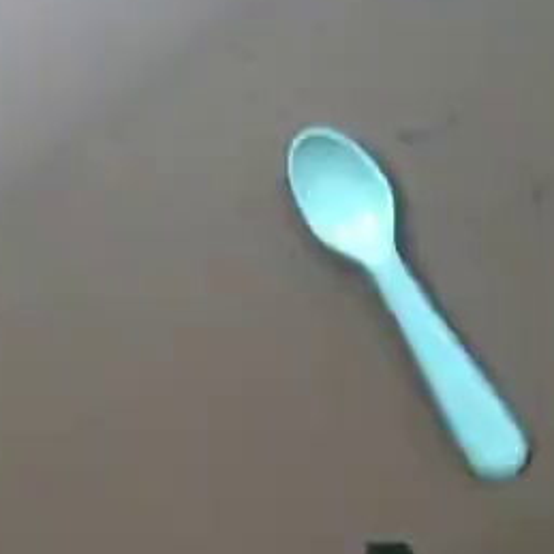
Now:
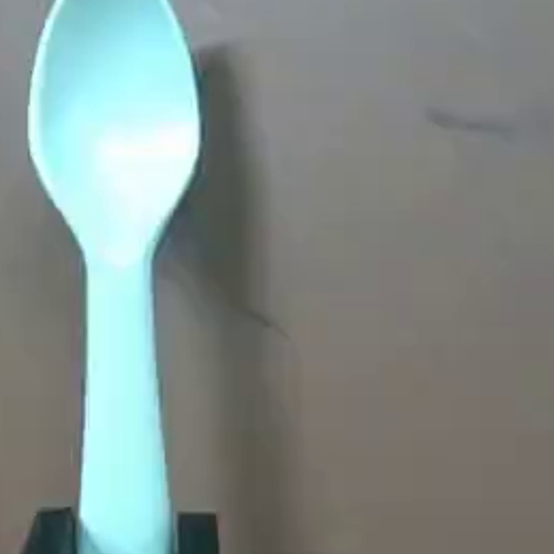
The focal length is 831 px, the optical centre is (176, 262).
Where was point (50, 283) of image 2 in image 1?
[225, 302]
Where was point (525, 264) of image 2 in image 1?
[474, 207]
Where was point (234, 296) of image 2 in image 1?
[333, 273]
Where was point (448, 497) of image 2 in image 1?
[476, 332]
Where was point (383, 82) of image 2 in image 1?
[375, 141]
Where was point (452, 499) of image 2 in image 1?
[478, 332]
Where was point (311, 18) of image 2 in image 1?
[326, 119]
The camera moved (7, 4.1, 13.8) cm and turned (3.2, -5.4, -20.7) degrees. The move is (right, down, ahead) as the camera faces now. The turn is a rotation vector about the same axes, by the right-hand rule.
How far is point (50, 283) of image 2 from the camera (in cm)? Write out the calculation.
In image 1: (225, 302)
Lens distortion: small
Corrected for the turn = (225, 302) rotated by (-3.2, 5.4, 20.7) degrees = (277, 377)
Disparity in x = 277 − 50 = 227 px
Pixels from centre = 277 − 176 = 101 px
Depth = (focal length × move right − pixels from centre × move ahead) ÷ disparity = (831 × 7 − 101 × 13.8) ÷ 227 = (5817 − 1393.8) ÷ 227 = 4423.2 ÷ 227 = 19.5 cm
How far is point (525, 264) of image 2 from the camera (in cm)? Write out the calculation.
In image 1: (474, 207)
Lens distortion: small
Corrected for the turn = (474, 207) rotated by (-3.2, 5.4, 20.7) degrees = (556, 379)
Disparity in y = 379 − 264 = 115 px
Pixels from centre = 379 − 262 = 117 px
Depth = (focal length × move down − pixels from centre × move ahead) ÷ disparity = (831 × 4.1 − 117 × 13.8) ÷ 115 = (3407.1 − 1614.6) ÷ 115 = 1792.5 ÷ 115 = 15.6 cm
